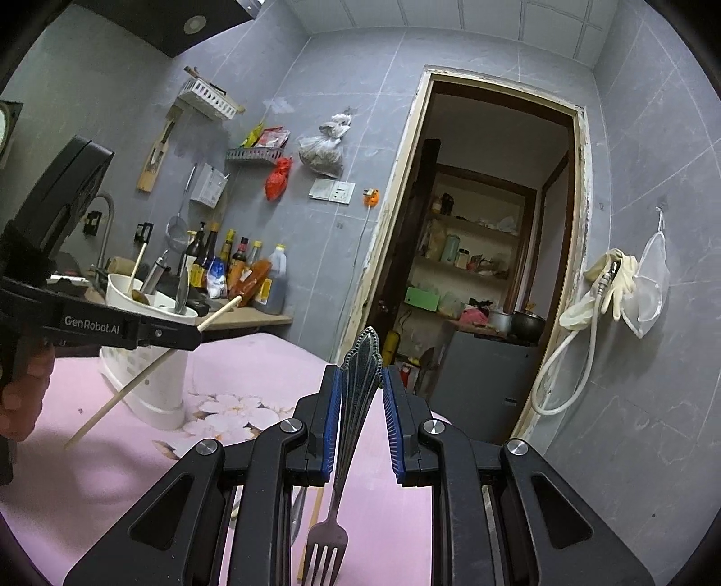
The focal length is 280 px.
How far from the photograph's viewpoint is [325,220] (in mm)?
1002

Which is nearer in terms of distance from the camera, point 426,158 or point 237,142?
point 237,142

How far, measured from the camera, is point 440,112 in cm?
160.1

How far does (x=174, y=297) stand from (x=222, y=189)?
632 mm

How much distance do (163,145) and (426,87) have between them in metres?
1.090

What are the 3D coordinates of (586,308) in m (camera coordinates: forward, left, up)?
(0.622, -0.686, -0.020)

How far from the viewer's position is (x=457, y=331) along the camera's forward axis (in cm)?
119.3

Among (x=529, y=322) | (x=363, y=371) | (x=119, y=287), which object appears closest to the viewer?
(x=363, y=371)

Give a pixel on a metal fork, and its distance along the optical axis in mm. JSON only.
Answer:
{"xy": [358, 374], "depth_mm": 116}

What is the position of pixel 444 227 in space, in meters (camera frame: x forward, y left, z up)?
(2.145, -0.714, 0.606)

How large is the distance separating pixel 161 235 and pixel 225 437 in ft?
3.200

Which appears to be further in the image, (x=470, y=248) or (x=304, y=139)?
(x=470, y=248)

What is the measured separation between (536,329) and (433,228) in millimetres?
1282

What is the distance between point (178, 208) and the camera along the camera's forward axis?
915 mm

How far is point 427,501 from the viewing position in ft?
0.770

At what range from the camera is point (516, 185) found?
73.75 inches

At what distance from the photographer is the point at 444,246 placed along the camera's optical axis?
83.82 inches

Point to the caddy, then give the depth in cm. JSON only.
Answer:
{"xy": [149, 392], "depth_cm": 21.7}

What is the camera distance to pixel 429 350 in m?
1.785
